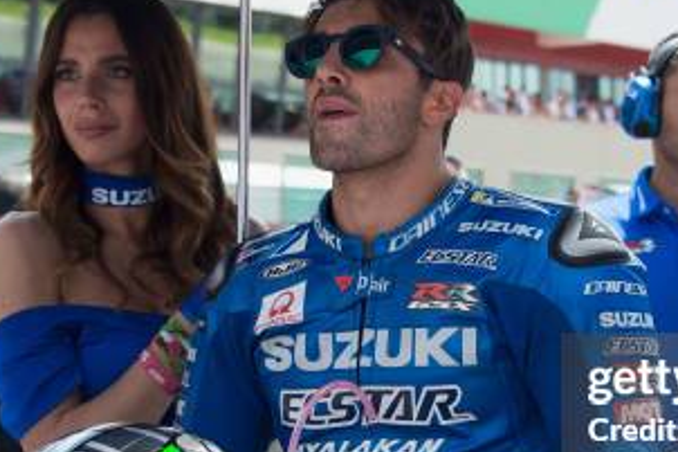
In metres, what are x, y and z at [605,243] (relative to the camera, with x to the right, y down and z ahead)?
(0.46, 0.03, 2.30)

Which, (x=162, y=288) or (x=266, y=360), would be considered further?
(x=162, y=288)

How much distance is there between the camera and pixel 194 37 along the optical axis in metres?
25.9

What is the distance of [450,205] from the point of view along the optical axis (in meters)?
2.40

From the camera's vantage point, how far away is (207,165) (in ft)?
10.9

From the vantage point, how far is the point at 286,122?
27.8 m

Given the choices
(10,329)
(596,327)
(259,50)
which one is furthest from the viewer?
(259,50)

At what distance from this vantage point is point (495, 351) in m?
2.24

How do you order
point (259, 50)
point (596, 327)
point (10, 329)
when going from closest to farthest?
point (596, 327), point (10, 329), point (259, 50)

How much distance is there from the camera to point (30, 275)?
10.2ft

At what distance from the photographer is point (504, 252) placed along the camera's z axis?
2290 millimetres

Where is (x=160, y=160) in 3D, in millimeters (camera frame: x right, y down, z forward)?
(-422, -154, 3242)

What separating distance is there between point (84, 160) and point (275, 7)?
74.9ft

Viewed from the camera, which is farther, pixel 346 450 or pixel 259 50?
pixel 259 50

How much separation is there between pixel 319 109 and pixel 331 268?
0.29m

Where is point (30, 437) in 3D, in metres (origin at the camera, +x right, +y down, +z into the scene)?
(-0.67, 0.46, 2.97)

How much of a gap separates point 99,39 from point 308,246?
98 centimetres

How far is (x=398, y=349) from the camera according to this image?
88.3 inches

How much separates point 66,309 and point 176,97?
1.85 feet

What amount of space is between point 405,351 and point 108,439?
25.2 inches

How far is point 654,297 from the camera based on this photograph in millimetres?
4393

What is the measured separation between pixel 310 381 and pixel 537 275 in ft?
1.40

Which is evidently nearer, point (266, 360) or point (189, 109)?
point (266, 360)
